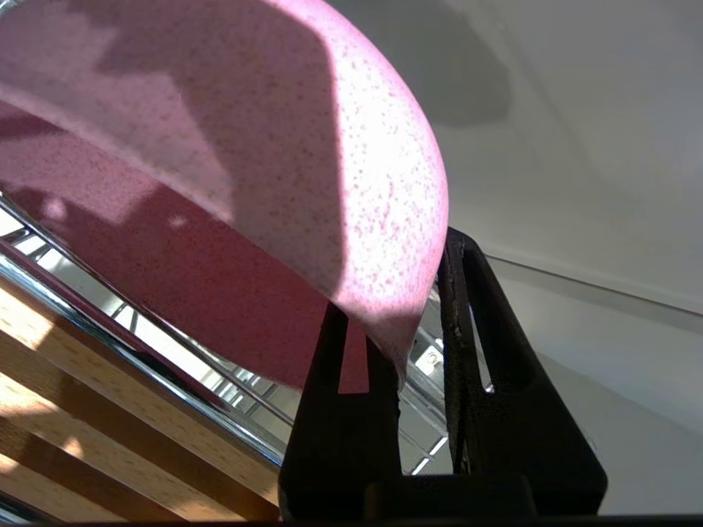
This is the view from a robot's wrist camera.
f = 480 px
Operator: How far apart are the point at (71, 423) and the point at (39, 349) in real space, point to point? In mm, please.
Robot: Roughly 24 millimeters.
Operator: Depth reading at the point at (20, 460)? In mm, please.
Robot: Roughly 130 millimeters.
Operator: How far does the camera sit from the point at (71, 423)? In mm, please.
Robot: Roughly 131 millimeters.
Operator: Let me check the distance from the point at (15, 386) to the point at (105, 504). In mm, please.
Robot: Roughly 46 millimeters.
Operator: Distance of the point at (39, 349) from the lens? In mm, please.
Robot: Roughly 123 millimeters.
Operator: Distance between the point at (20, 460) and the point at (122, 467) please
In mm, please.
Robot: Roughly 25 millimeters.
